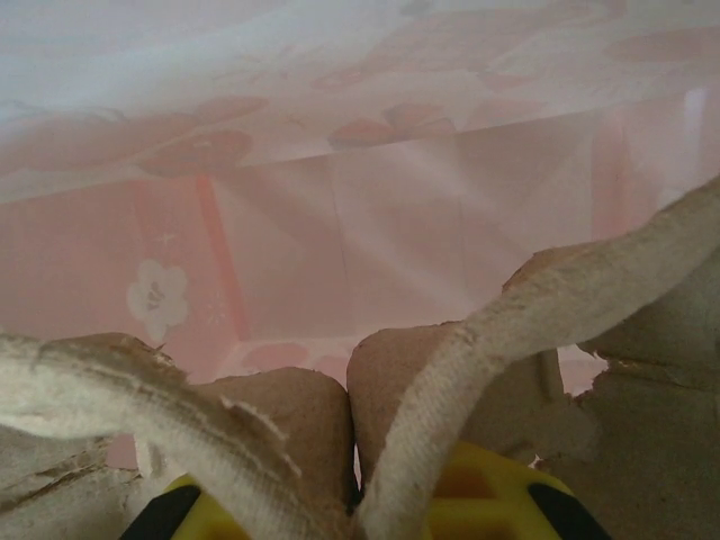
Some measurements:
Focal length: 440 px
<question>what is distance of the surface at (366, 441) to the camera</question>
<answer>0.065 m.</answer>
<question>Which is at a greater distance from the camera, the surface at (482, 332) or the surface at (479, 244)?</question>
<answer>The surface at (479, 244).</answer>
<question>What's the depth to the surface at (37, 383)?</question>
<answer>0.065 m.</answer>
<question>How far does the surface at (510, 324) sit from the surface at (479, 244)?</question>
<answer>0.197 m.</answer>
